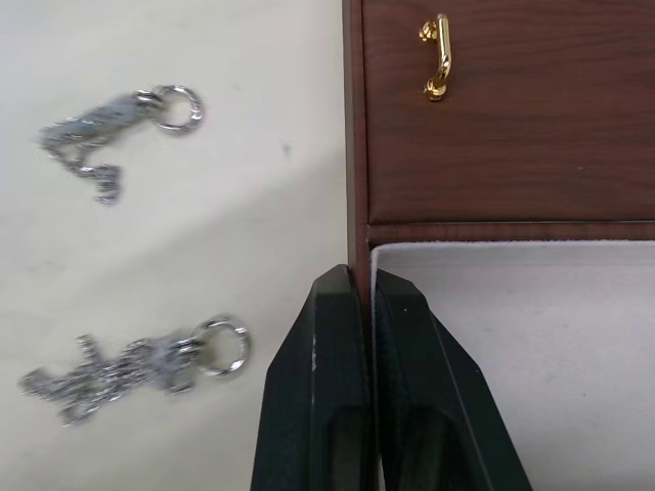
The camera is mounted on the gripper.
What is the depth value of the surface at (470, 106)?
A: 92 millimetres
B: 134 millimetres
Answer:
A
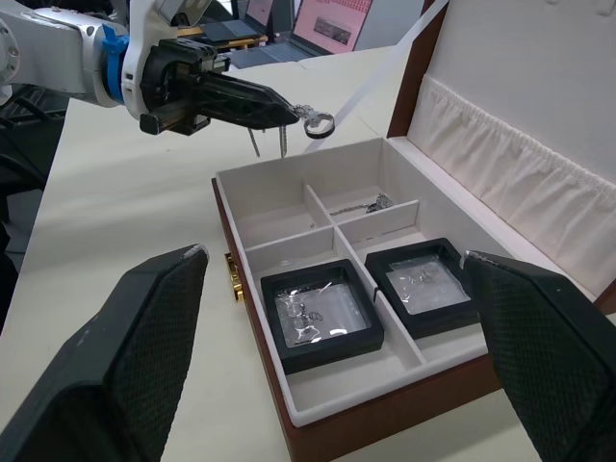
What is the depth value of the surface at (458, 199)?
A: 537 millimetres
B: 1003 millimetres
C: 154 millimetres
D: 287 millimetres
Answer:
D
